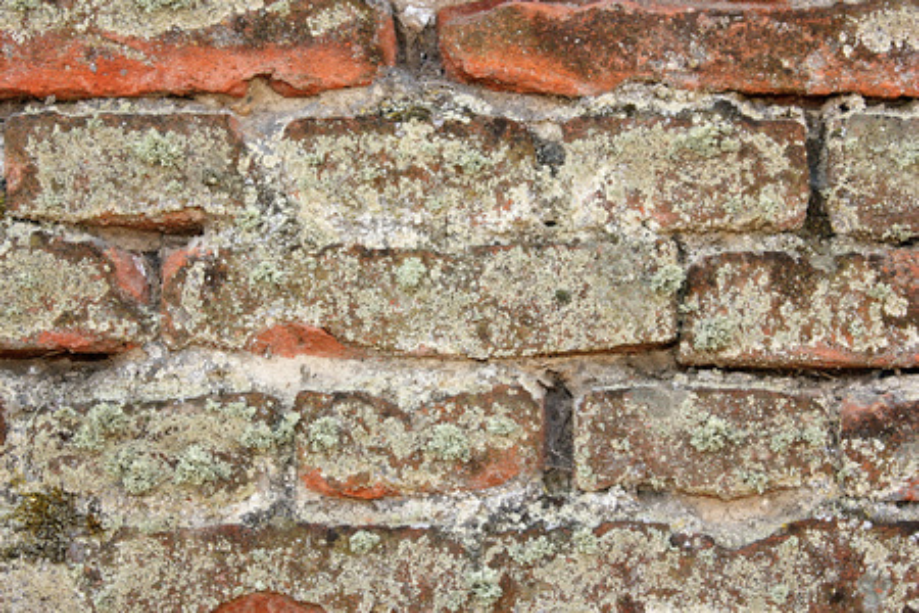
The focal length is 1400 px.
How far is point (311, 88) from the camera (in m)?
0.623
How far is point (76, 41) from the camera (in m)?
0.611
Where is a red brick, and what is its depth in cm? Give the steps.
Pixel: (429, 297)
Opposite edges: (164, 297), (674, 297)
Apparent size = 674 − 164 = 510 px
Real size ≈ 22.3 cm
Distance = focal length × real size ÷ apparent size = 1400 × 22.3 ÷ 510 = 61.2 cm
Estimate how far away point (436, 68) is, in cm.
62.9
